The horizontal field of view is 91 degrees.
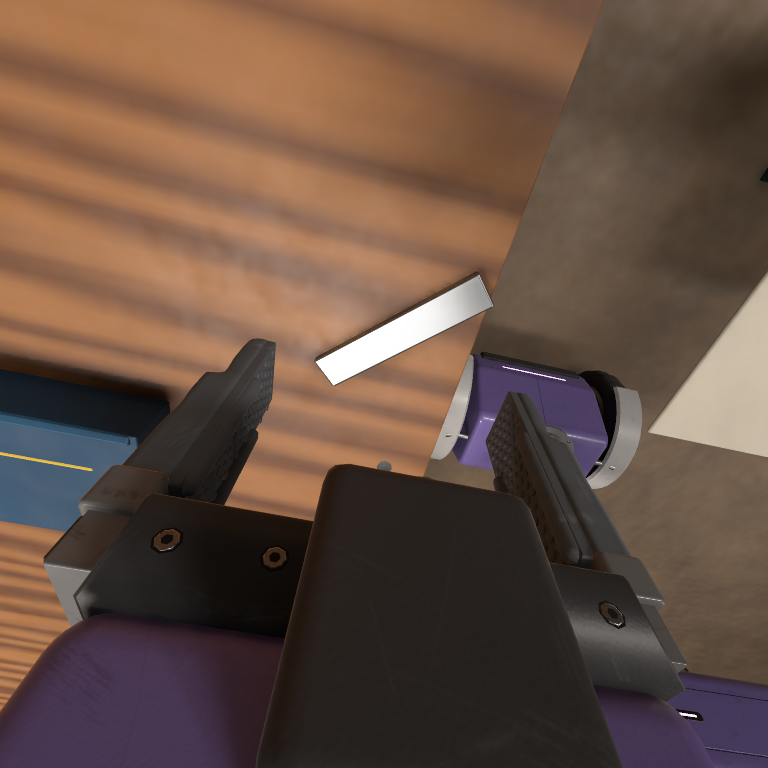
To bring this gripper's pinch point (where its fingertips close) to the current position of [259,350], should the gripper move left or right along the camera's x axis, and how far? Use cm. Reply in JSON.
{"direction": "left", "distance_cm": 4.7}

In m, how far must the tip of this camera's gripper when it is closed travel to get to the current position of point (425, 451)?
0.20

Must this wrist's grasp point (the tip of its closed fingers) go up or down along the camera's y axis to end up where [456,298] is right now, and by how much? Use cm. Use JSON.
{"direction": "up", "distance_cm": 6.5}

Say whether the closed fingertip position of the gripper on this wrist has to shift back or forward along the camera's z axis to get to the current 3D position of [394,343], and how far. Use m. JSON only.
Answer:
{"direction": "forward", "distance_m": 0.127}

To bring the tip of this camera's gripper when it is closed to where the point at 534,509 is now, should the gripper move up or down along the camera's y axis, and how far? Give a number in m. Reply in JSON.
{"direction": "down", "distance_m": 0.034}

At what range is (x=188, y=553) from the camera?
6.1 centimetres

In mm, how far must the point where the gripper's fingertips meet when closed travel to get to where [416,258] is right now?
138

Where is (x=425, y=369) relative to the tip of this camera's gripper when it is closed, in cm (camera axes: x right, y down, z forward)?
(3.2, -1.6, 14.6)

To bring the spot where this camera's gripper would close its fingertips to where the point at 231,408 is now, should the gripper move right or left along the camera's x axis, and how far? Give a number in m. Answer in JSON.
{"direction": "left", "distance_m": 0.046}

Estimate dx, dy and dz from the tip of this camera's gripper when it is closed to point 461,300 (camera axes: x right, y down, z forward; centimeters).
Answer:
(5.3, -6.3, 10.7)

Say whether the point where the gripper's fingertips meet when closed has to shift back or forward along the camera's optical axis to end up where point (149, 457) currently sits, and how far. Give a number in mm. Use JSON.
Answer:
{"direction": "back", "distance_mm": 71}

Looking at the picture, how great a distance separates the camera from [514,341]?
120.7 cm

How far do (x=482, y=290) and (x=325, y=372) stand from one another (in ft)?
0.44

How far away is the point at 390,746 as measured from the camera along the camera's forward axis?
0.03 m

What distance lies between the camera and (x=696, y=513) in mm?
1580

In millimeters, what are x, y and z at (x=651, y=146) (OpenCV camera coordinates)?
(654, -581, 922)

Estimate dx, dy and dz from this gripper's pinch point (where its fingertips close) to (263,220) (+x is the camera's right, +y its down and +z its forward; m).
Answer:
(-0.082, -0.113, 0.093)

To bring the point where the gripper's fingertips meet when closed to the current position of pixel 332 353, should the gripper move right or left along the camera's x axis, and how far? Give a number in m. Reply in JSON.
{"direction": "left", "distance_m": 0.041}

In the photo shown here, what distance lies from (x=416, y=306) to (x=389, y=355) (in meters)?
0.04

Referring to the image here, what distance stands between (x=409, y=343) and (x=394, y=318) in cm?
2.3
